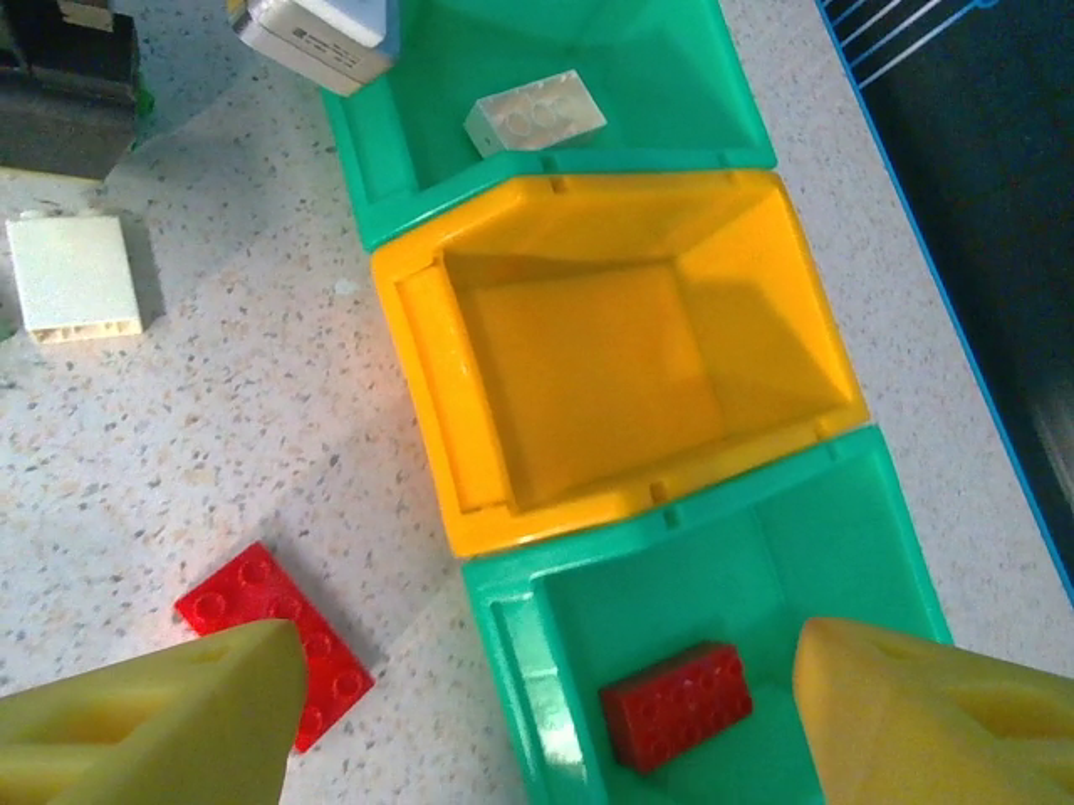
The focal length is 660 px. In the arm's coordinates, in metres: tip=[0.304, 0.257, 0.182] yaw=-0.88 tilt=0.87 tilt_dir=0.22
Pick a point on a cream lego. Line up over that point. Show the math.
Cream lego: pixel (534, 114)
Going straight down, the gripper lands at: (336, 625)
Error right in the image ≈ 0.071 m
Error up in the image ≈ 0.228 m
Image right, in the arm's axes = (cos(yaw), sin(yaw)) = (cos(-0.88), sin(-0.88)) = (0.637, -0.771)
Image up, in the arm's axes = (-sin(yaw), cos(yaw)) = (0.771, 0.637)
Move = error right * image right + error up * image up = 0.071 * (0.637, -0.771) + 0.228 * (0.771, 0.637) = (0.221, 0.090) m
Target = tip + move = (0.304, 0.257) + (0.221, 0.090) = (0.525, 0.347) m
Length of the move = sqrt(0.221^2 + 0.090^2) = 0.239 m
Already lined up (within 0.02 m)? 0.239 >= 0.02, so no
